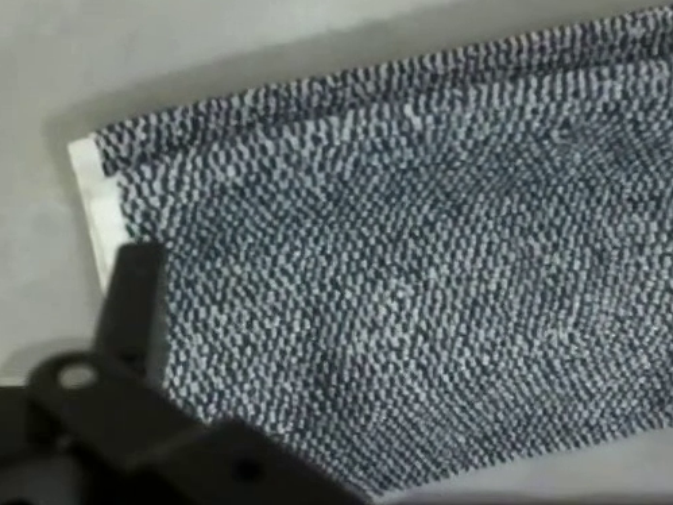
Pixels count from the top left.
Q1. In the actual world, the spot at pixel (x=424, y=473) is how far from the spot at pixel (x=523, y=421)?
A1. 3.4 cm

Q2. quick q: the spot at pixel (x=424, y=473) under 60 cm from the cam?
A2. Yes

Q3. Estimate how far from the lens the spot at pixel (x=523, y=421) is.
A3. 31.1 cm

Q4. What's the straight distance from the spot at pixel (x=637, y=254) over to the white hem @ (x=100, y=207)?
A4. 15.1 cm

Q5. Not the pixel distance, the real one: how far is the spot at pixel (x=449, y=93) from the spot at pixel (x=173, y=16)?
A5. 7.4 cm

